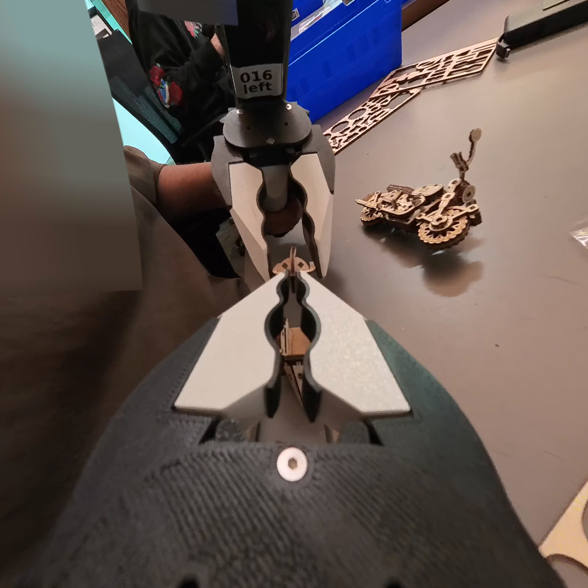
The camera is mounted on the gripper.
In this image, the depth of the surface at (x=532, y=214) is roughly 20 centimetres.
Of the surface at (x=284, y=3) and the surface at (x=277, y=261), the lower depth value goes to the surface at (x=284, y=3).
The camera depth at the surface at (x=446, y=211) is 20 centimetres.
The surface at (x=139, y=526) is at a depth of 4 centimetres.
Going straight from the surface at (x=255, y=256) to the surface at (x=383, y=74) covers 53 centimetres.
